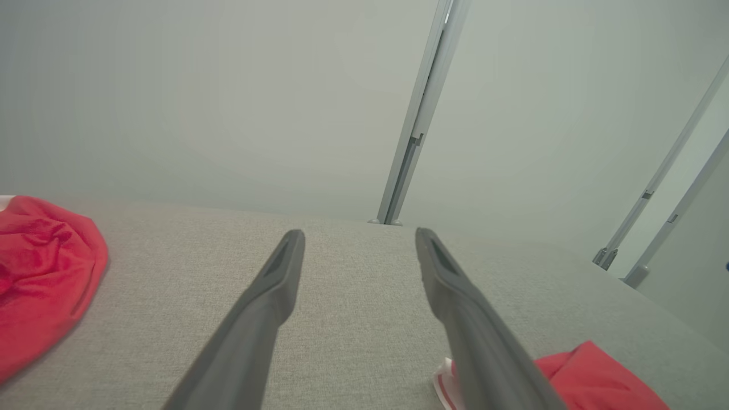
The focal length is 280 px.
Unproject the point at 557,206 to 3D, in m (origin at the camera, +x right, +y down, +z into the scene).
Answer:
(0.659, -0.042, 0.939)

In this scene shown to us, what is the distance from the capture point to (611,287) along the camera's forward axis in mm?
481

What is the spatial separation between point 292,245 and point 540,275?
46.9 centimetres

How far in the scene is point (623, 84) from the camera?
77.6cm

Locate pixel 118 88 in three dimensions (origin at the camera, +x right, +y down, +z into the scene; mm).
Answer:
(-472, -251, 515)

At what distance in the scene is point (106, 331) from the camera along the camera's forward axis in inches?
7.81

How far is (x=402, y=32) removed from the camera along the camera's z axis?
59.9 cm

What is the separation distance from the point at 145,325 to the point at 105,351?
1.13 inches

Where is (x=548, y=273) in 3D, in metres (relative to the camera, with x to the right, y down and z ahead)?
(0.305, 0.090, 0.458)

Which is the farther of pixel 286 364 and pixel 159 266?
pixel 159 266

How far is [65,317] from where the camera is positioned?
187 millimetres

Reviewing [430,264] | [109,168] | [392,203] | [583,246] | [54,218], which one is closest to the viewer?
[430,264]

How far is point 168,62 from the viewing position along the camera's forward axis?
518 mm

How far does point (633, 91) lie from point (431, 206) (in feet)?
2.280

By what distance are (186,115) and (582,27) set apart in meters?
0.967

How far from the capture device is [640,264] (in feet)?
3.264

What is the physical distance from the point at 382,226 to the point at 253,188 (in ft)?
1.205

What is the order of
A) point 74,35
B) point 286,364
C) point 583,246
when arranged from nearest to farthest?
point 286,364 → point 74,35 → point 583,246

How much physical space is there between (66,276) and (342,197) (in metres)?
0.573

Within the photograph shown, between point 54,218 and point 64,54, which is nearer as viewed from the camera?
point 54,218

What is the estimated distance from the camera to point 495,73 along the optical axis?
2.266 feet

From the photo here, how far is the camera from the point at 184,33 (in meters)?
0.503

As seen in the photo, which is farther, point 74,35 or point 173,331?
point 74,35
